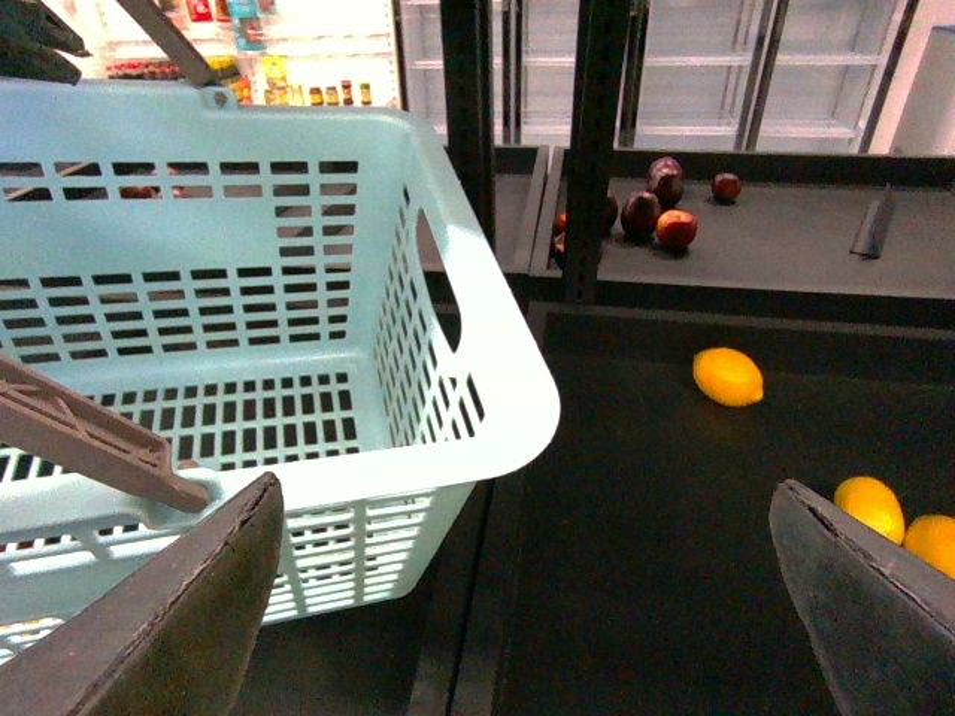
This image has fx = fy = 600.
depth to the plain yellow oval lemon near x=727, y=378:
74.5 cm.
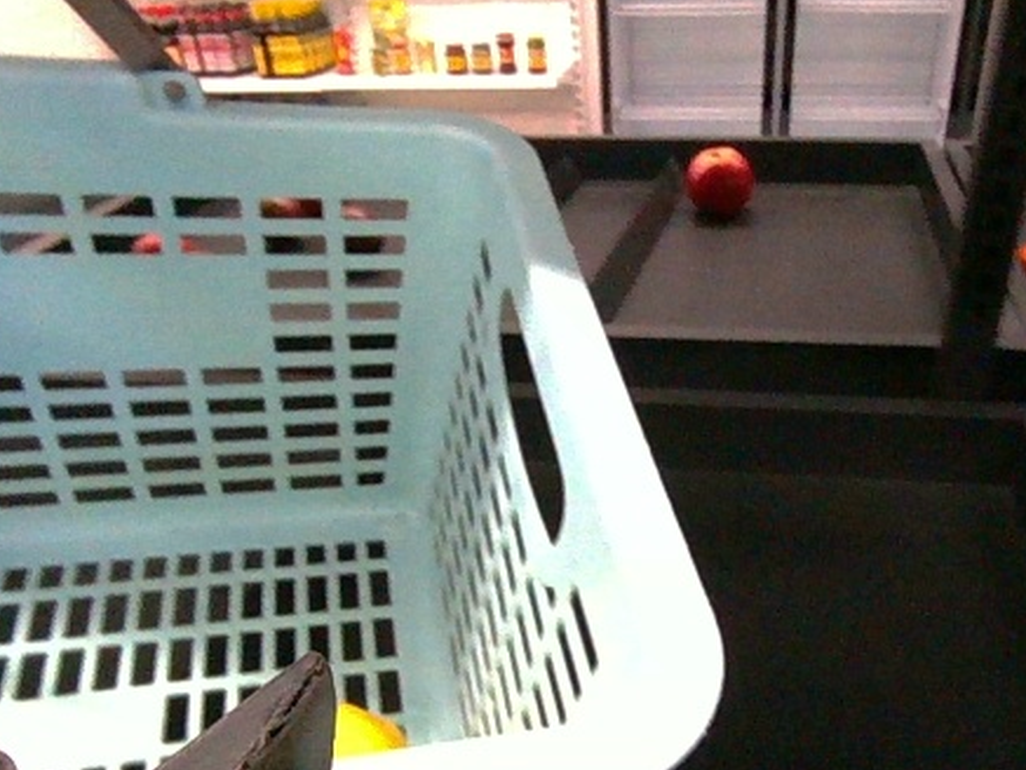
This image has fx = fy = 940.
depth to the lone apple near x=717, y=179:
126.7 cm.
